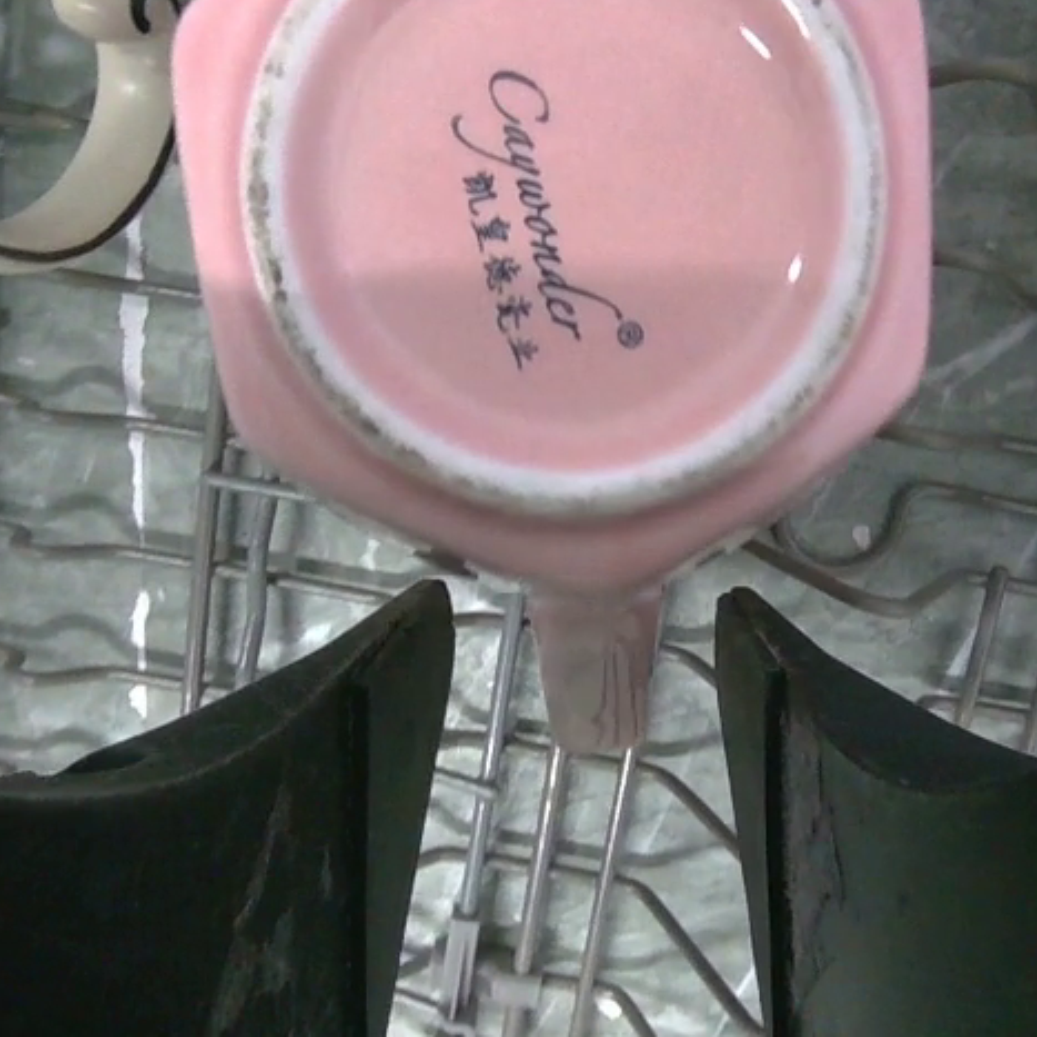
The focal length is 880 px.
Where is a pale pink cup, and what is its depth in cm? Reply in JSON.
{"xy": [562, 247], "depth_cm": 6.7}
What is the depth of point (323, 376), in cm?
6.7
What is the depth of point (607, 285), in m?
0.067
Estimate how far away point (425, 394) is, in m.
0.068
